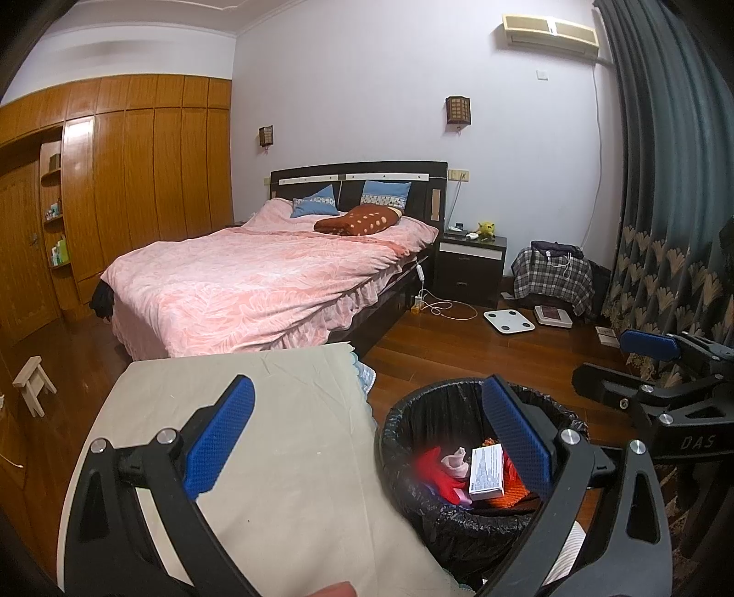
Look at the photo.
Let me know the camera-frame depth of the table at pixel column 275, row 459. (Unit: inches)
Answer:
The depth is 13.9 inches.
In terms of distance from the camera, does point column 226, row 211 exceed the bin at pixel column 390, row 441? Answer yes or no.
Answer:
Yes
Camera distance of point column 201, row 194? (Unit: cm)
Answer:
294.5 centimetres or so.
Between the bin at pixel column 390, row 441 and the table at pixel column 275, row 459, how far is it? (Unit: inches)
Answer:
Just about 6.8 inches.
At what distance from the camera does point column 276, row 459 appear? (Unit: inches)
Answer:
Around 14.0 inches.
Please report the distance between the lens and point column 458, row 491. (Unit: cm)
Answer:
Around 38.3 centimetres.
